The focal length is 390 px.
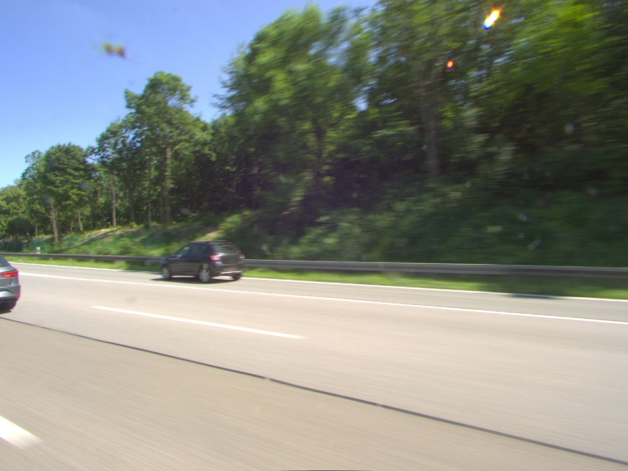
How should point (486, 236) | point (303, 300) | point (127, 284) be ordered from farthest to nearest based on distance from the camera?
point (486, 236)
point (127, 284)
point (303, 300)

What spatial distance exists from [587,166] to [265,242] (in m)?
17.0

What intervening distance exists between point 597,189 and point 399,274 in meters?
10.1

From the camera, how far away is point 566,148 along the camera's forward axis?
18080 millimetres

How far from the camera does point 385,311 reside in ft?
28.7

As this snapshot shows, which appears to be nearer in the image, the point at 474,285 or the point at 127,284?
the point at 474,285

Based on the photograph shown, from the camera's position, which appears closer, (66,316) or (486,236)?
(66,316)

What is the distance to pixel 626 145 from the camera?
16.7m

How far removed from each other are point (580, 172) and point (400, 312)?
14371 millimetres

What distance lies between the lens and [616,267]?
12.9 metres

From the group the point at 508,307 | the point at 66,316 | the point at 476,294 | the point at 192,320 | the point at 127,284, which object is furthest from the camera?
the point at 127,284

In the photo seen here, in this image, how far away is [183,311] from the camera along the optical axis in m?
9.20

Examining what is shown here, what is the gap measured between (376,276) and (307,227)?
6179 mm

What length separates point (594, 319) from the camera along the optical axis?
757 centimetres

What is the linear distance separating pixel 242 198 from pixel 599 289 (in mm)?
53194

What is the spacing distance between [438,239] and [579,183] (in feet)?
24.4

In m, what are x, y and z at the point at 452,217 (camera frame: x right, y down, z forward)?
(6.69, -0.84, 18.41)

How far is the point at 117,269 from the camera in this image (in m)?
24.7

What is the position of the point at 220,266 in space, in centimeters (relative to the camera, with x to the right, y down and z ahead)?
(-343, 111, 1421)

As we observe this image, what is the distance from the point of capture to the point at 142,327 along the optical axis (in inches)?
287

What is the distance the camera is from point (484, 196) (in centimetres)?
1915

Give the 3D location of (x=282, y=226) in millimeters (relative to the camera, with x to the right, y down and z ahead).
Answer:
(-2152, -597, 25993)

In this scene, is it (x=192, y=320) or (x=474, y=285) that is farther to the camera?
(x=474, y=285)
